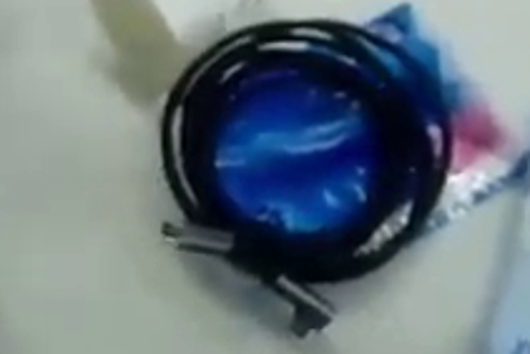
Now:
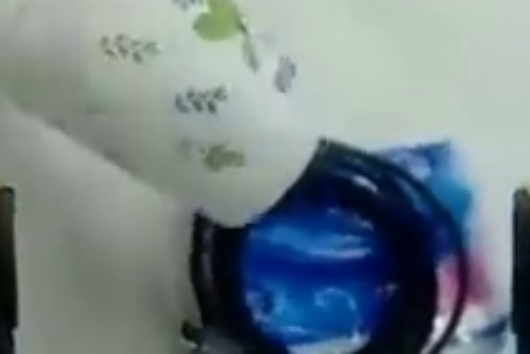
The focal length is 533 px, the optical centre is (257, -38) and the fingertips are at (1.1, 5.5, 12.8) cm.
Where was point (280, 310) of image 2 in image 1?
[276, 206]
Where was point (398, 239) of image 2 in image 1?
[379, 110]
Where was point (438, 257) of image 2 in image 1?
[427, 116]
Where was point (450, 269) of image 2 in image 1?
[442, 123]
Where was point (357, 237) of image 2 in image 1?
[345, 121]
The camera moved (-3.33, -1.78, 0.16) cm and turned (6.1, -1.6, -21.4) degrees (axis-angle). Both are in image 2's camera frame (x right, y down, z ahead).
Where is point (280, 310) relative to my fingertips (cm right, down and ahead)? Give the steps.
Match in image 1: (276, 206)
Lens distortion: too large to triangulate
Estimated depth ≈ 17.6 cm
Right of the camera ≈ 0.9 cm
Down from the camera ≈ 13.6 cm
From the fingertips = (right, down, depth) − fingertips = (0.9, 13.6, 17.6) − (1.1, 5.5, 12.8) = (-0.2, 8.1, 4.8) cm
Would the fingertips close on that exact spot? no
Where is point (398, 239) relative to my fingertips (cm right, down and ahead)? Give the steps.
Match in image 1: (379, 110)
Lens distortion: too large to triangulate
Estimated depth ≈ 19.3 cm
Right of the camera ≈ 5.8 cm
Down from the camera ≈ 11.4 cm
From the fingertips = (right, down, depth) − fingertips = (5.8, 11.4, 19.3) − (1.1, 5.5, 12.8) = (4.7, 5.9, 6.5) cm
Would the fingertips close on that exact spot? no
